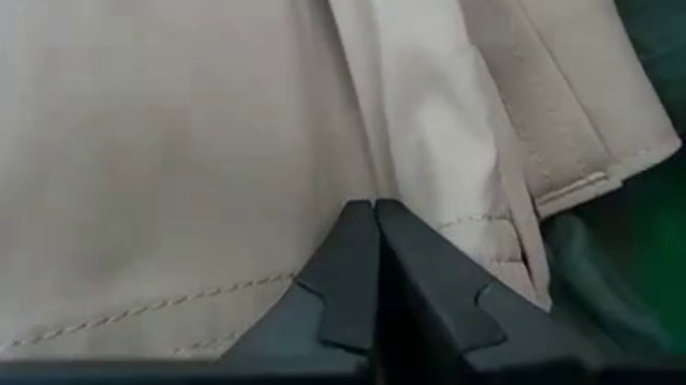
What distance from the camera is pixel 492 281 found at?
77mm

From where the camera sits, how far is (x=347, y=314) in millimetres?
68

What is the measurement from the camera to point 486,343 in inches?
2.47

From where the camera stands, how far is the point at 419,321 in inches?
2.99

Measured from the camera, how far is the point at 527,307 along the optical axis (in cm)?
7.0

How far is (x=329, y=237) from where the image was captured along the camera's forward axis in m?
0.090

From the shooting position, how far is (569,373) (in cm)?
4.4

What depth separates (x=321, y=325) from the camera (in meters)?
0.065

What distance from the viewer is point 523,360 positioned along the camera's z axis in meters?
0.060
